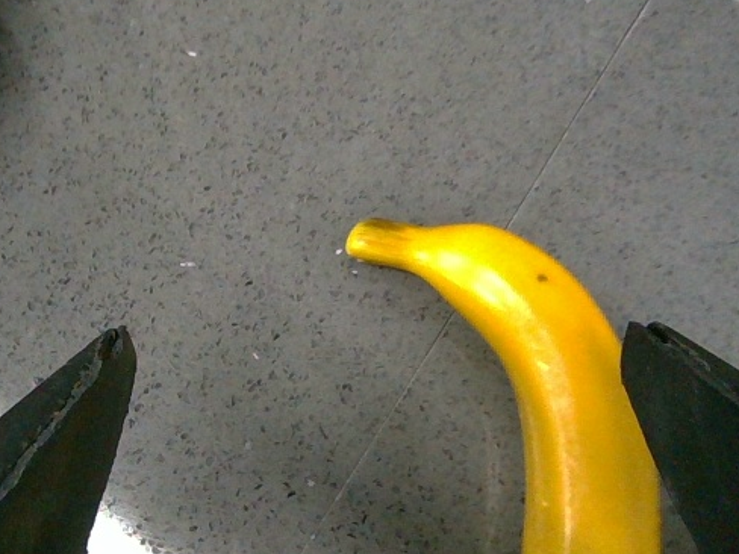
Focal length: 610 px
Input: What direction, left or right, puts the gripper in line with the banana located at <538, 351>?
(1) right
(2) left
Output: (1)
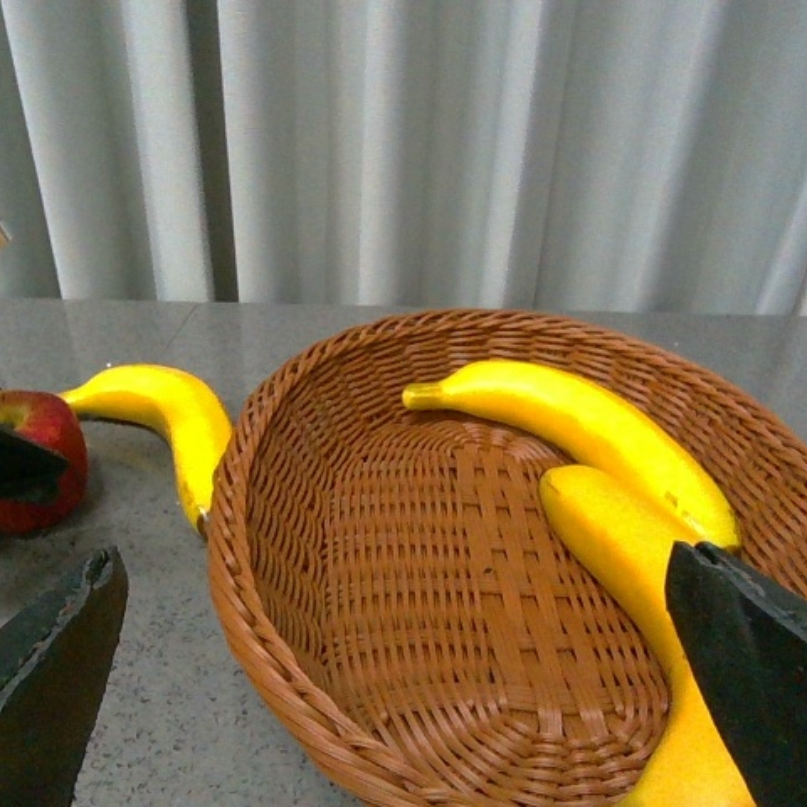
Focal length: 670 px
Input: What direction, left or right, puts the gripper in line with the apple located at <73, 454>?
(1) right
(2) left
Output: (2)
